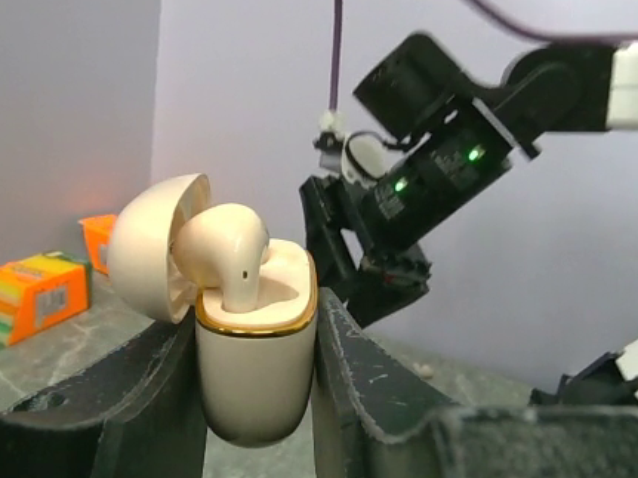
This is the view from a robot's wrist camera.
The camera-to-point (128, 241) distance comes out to 9.8 cm.
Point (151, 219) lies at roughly 9.9 cm from the camera.
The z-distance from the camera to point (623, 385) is 44.2 cm.
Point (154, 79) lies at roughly 96.1 cm from the camera.
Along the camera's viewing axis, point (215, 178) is 94.8 cm out.
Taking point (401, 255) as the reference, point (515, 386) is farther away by 27.7 cm.
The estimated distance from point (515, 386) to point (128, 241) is 72.3 cm.
